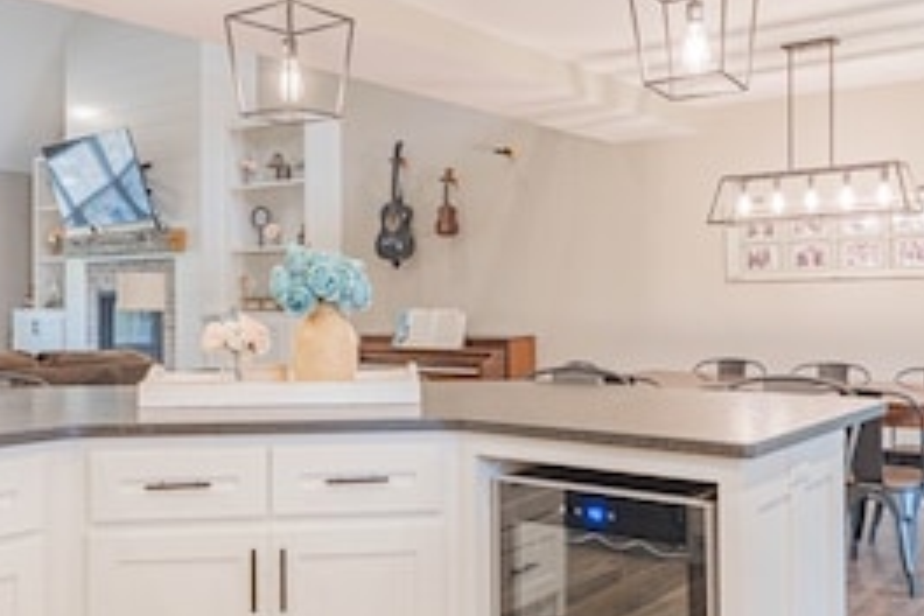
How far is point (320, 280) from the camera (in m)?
2.59
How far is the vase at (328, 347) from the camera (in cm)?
257.6
